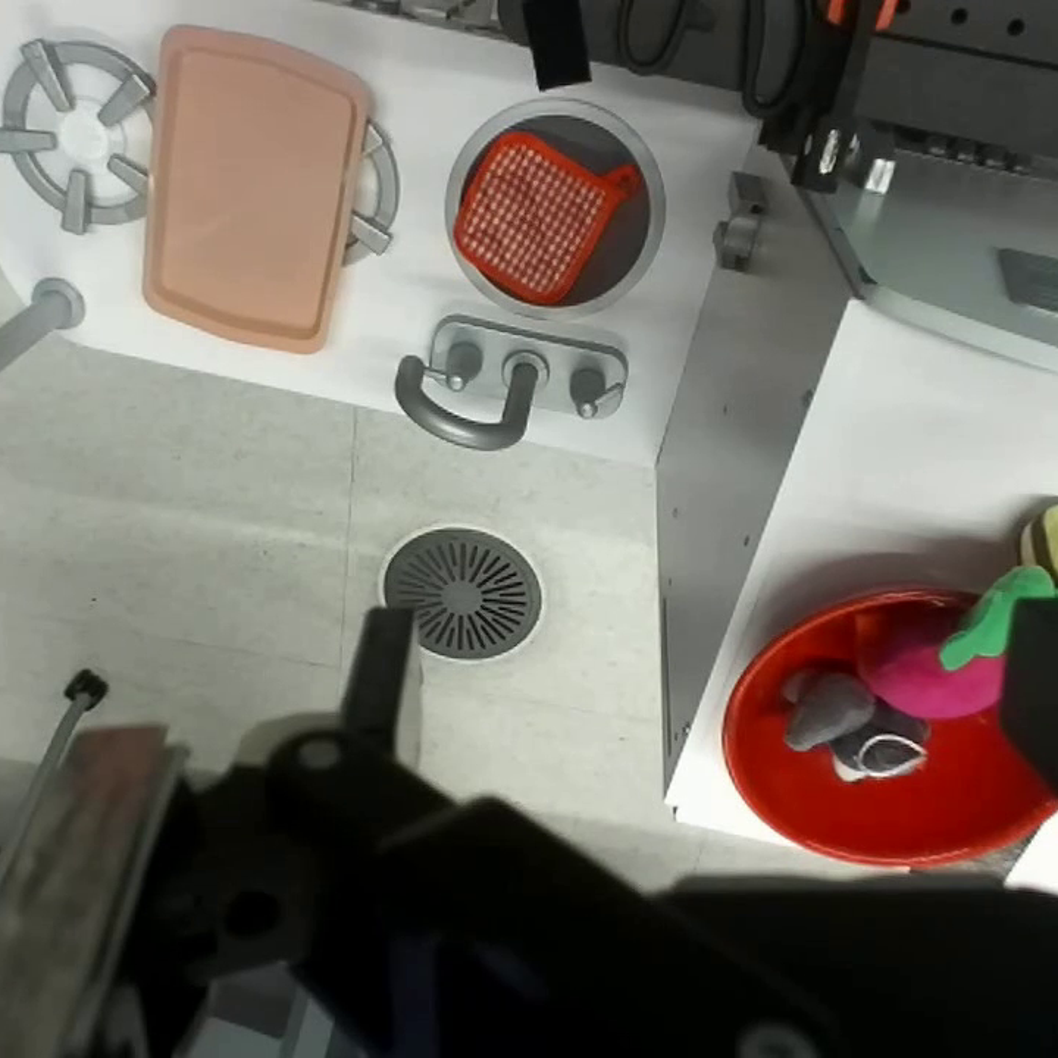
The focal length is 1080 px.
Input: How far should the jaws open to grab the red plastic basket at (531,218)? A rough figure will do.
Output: Roughly 11 centimeters
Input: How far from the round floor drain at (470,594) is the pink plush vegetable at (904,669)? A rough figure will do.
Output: Roughly 118 centimeters
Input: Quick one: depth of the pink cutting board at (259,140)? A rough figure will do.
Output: Roughly 79 centimeters
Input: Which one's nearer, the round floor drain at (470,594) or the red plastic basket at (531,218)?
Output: The red plastic basket
